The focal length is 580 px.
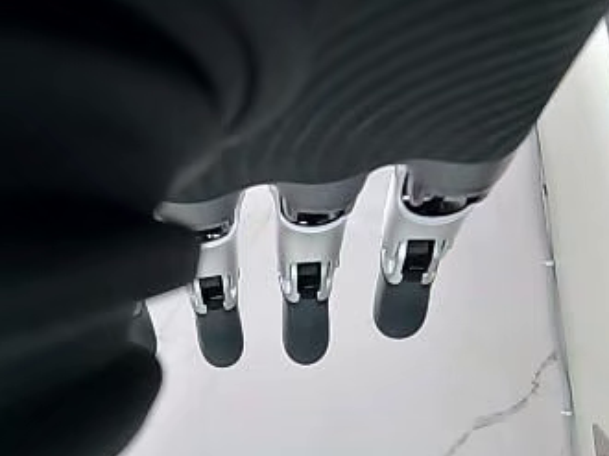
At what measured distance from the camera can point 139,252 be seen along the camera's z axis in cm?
6.7

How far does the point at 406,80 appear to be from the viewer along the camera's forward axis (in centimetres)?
8.6

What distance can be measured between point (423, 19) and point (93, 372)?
5.7cm

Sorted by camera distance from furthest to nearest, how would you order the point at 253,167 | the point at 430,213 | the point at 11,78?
the point at 430,213, the point at 253,167, the point at 11,78

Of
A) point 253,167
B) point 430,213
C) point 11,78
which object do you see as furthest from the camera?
point 430,213

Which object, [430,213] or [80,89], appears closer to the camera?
[80,89]

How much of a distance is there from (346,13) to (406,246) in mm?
86

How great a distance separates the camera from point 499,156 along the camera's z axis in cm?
11.0

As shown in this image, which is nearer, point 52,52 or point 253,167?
point 52,52

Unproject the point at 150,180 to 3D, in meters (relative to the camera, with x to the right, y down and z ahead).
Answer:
(-0.017, -0.005, 0.066)

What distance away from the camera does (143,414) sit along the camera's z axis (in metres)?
0.071

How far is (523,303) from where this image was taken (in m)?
0.766

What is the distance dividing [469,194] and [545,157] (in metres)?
0.647

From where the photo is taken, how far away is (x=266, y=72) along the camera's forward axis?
0.242ft

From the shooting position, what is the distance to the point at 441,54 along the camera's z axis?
3.26 inches

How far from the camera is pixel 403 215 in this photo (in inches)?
5.57

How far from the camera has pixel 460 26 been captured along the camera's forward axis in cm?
7.9

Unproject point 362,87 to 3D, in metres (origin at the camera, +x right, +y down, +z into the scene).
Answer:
(0.007, -0.018, 0.085)

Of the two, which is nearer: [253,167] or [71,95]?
[71,95]

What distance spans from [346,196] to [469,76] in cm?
4.7

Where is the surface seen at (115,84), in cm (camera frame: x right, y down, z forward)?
(-1.8, -1.4, 5.8)

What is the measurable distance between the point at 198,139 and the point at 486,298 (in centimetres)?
74.5
